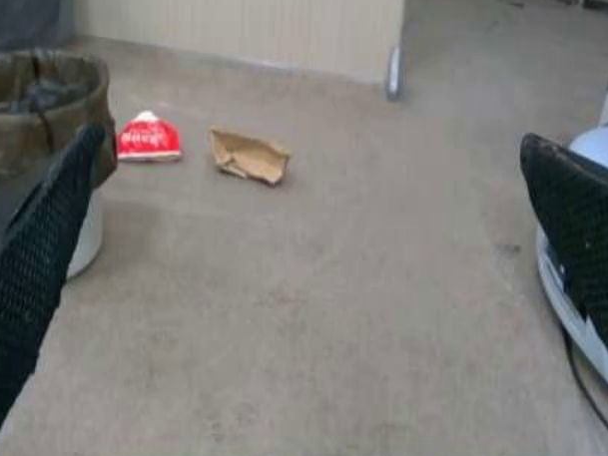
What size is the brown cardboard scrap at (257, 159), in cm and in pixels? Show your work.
Actual size ≈ 18.5 cm
Opposite edges: (211, 148), (286, 167)
Size in the image = √((286 - 211)² + (167 - 148)²) = 77 px
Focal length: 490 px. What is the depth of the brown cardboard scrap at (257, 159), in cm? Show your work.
Distance = focal length · actual size / size in the image = 490 · 18.5 / 77 = 117.7 cm
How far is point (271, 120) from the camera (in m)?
1.441
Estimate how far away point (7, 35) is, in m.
1.396
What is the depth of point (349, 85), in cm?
172.7
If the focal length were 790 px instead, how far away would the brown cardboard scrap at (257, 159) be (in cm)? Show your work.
Distance = focal length · actual size / size in the image = 790 · 18.5 / 77 = 189.8 cm
